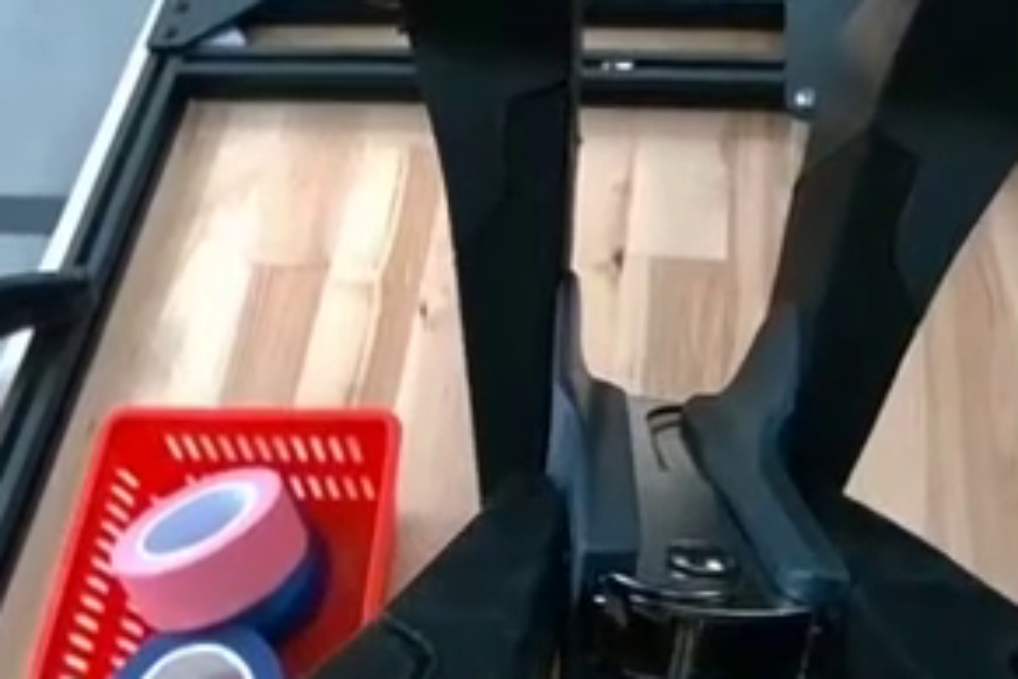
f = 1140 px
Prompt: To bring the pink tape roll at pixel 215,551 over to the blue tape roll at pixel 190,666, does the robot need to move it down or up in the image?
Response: down

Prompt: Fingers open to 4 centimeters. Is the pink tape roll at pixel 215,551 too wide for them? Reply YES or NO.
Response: YES

